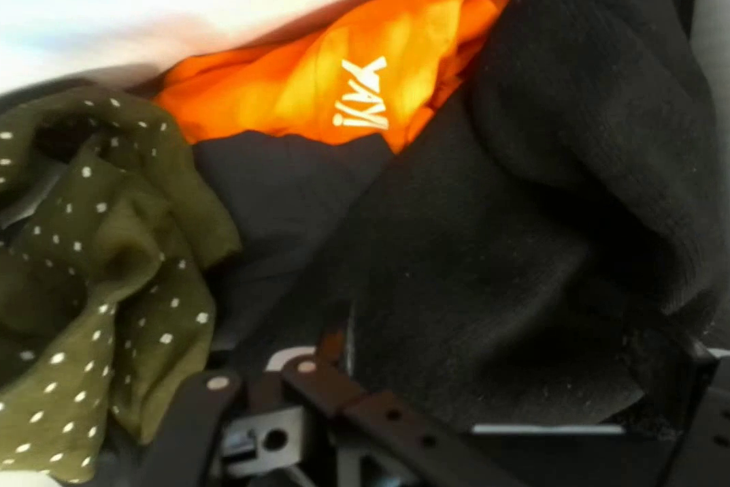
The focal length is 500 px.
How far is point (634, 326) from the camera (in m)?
0.152
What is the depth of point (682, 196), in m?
0.164
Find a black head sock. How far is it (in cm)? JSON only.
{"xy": [460, 246], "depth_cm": 18.6}
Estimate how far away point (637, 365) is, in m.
0.151
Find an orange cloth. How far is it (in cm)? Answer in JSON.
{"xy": [379, 75], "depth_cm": 19.3}
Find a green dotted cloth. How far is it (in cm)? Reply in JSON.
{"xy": [141, 246], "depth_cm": 18.3}
